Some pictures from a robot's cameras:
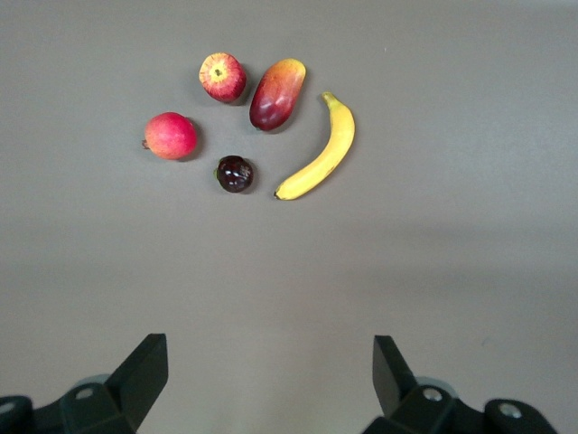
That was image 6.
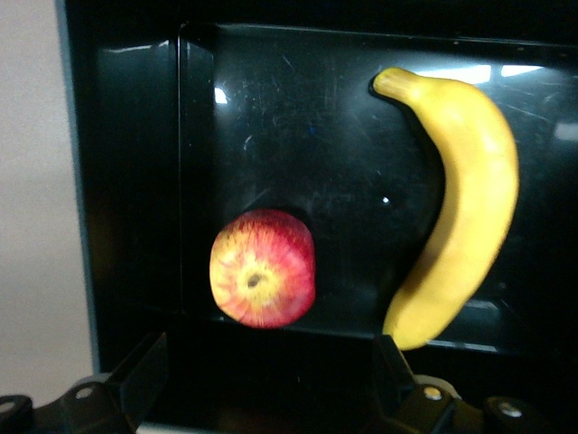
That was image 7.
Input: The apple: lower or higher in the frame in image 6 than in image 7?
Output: higher
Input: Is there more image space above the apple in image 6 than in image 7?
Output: no
